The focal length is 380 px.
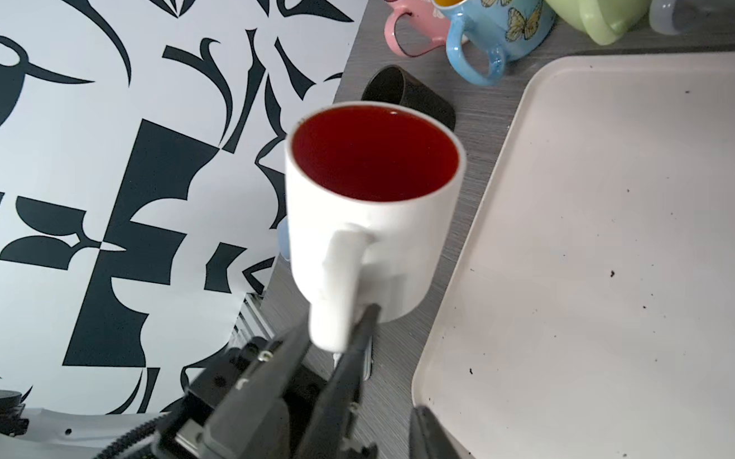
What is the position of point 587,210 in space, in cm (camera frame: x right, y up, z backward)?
(19.5, 1.7, -34.6)

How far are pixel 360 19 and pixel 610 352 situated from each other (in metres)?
0.707

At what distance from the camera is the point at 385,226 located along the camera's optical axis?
0.494 feet

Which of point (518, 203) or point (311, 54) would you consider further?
point (311, 54)

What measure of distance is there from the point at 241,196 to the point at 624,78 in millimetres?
624

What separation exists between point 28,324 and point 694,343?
843mm

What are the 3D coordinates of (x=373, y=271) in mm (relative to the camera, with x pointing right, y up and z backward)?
(2, -17, -166)

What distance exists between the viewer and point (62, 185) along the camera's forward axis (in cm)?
56.0

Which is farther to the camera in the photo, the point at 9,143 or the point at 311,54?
the point at 311,54

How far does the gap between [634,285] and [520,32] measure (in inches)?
9.88

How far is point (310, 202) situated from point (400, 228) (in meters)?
0.038

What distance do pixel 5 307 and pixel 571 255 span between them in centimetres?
78.4

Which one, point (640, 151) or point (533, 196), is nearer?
point (640, 151)

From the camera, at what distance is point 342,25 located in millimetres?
747

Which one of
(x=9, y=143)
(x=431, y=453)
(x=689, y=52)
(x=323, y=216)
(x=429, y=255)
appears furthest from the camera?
(x=9, y=143)

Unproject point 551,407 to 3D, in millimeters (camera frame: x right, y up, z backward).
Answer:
(156, -141, -337)

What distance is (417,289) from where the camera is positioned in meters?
0.187

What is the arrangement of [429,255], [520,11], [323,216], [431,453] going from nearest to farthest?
[431,453] < [323,216] < [429,255] < [520,11]

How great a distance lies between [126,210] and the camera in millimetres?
623

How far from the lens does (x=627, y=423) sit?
0.298 metres

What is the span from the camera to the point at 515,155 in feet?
1.330

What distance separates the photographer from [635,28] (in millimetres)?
347

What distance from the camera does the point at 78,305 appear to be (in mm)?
624
